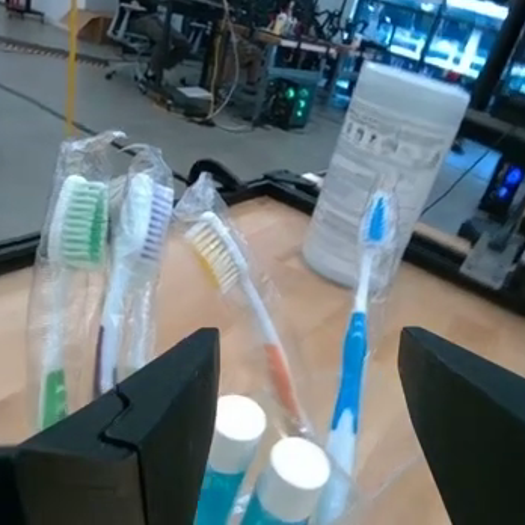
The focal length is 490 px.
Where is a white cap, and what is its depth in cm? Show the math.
Position in the image: (239, 418)
Endpoints: (232, 473), (244, 397)
Apparent size = √((244 - 232)² + (473 - 397)²) = 77 px
Physical size ≈ 2.8 cm
Distance = focal length × physical size / apparent size = 490 × 2.8 / 77 = 17.8 cm
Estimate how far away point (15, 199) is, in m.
2.239
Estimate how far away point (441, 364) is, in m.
0.085
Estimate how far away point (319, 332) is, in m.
0.423
